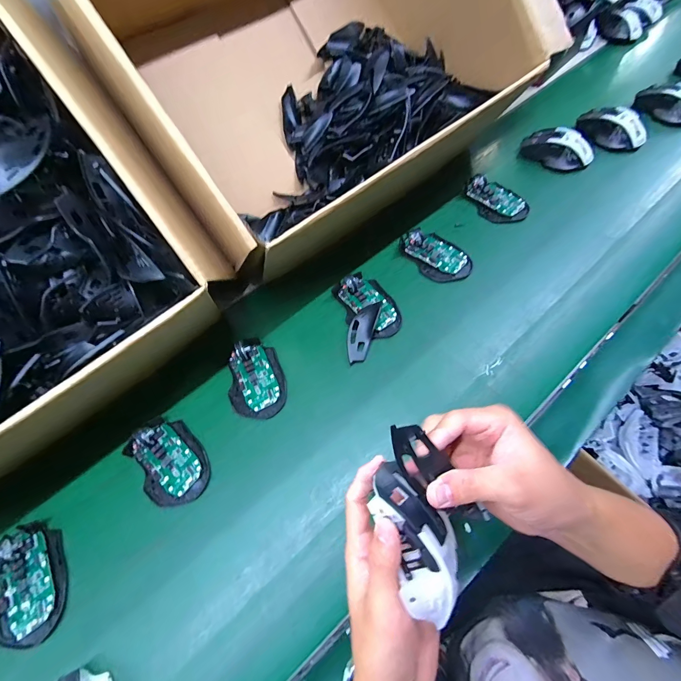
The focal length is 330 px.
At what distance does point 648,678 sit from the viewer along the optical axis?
0.232 meters

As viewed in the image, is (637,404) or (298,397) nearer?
(298,397)

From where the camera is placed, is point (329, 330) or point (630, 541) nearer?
point (630, 541)

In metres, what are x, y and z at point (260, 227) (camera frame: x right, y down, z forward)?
(-0.127, -0.179, 0.517)

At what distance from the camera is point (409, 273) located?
19.68 inches

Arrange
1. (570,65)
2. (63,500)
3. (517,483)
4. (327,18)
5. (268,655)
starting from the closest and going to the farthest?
(517,483) < (268,655) < (63,500) < (327,18) < (570,65)

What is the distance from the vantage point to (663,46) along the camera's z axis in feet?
4.022

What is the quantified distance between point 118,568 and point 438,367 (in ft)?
1.392

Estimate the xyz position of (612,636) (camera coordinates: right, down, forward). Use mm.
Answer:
(217, 237, 260)

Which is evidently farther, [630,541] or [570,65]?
[570,65]

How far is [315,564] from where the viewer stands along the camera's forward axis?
1.081 ft

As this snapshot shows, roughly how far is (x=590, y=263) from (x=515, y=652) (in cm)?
48.4

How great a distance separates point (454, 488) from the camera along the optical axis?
0.224m

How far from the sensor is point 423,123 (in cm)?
52.1

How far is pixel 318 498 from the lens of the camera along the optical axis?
14.53 inches

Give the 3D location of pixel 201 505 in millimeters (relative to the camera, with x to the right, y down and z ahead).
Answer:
(-157, 185, 366)

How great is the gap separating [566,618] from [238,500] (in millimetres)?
336

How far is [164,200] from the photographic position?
34.0cm

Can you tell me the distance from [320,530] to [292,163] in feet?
1.752

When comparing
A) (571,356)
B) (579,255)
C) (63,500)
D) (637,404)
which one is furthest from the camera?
(637,404)

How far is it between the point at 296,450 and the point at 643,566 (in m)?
0.327

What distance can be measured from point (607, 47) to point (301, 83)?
791 mm

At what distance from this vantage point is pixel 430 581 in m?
0.225
